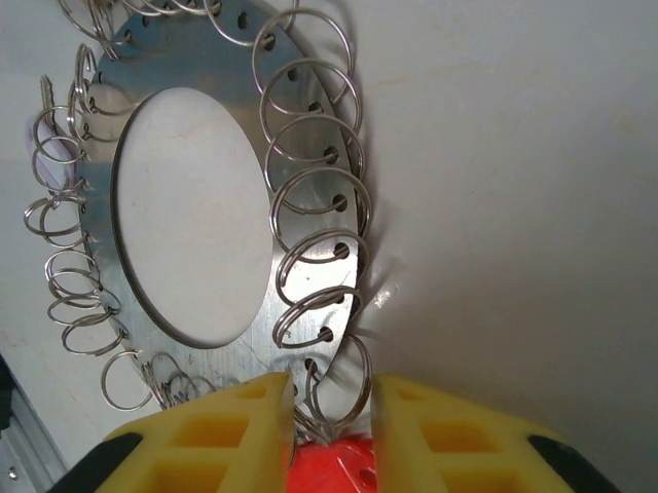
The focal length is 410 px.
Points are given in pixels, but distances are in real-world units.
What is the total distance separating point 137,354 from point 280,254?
96mm

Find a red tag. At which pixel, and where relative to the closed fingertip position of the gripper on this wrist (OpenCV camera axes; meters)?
[344,467], offset (0.003, 0.025, 0.013)

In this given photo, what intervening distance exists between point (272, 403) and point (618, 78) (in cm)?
8.0

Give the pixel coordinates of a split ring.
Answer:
[344, 385]

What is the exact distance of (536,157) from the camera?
0.07 metres

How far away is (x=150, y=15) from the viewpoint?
126 mm

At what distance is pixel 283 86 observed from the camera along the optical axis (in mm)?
102

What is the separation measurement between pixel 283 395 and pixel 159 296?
9.1 centimetres

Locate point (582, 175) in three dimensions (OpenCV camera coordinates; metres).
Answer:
(0.044, -0.012, 0.069)

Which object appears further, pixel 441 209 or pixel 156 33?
pixel 156 33

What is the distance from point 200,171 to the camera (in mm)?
127

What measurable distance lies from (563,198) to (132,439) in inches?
3.25

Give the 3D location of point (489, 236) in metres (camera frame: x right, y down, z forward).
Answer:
(0.032, -0.002, 0.080)

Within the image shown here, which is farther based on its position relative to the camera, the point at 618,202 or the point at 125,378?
the point at 125,378

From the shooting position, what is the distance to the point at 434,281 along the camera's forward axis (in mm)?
88

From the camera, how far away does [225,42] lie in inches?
4.38

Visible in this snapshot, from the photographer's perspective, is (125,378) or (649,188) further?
(125,378)

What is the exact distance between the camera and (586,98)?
6.7 cm

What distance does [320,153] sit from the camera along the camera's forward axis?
0.10 m
